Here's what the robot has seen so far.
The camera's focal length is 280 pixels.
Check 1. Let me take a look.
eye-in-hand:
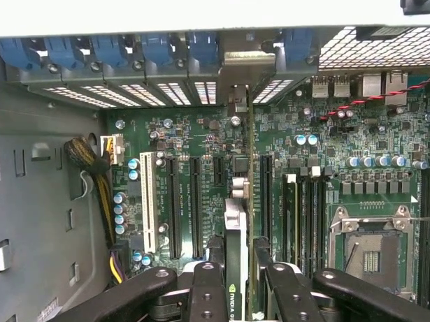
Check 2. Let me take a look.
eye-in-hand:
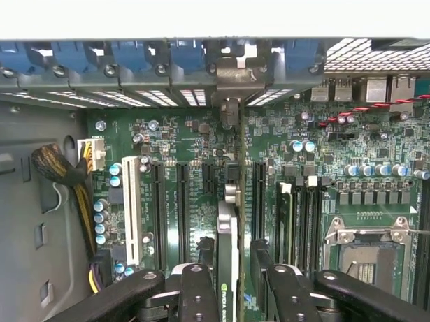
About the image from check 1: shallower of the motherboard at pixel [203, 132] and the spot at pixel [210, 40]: the spot at pixel [210, 40]
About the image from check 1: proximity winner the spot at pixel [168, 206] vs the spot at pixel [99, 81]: the spot at pixel [99, 81]
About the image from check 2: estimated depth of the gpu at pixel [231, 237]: 6 inches
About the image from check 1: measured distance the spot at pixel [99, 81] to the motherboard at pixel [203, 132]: 5 inches
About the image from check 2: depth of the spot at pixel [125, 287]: 4 inches
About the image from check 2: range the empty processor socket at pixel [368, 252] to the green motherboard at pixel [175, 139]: 7 inches
